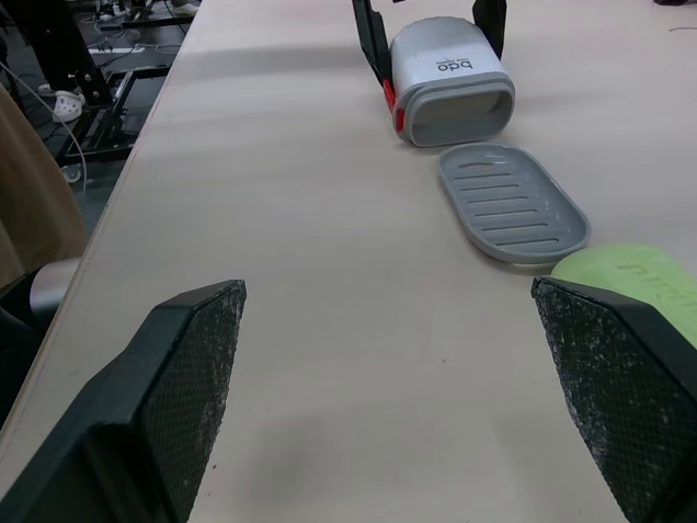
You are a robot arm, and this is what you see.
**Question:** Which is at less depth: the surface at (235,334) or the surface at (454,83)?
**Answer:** The surface at (235,334).

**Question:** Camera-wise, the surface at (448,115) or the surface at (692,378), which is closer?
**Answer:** The surface at (692,378).

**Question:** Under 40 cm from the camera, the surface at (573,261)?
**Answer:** Yep.

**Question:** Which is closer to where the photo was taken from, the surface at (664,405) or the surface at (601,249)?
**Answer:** The surface at (664,405).

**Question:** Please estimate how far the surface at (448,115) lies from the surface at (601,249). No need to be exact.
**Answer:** Roughly 13 cm.

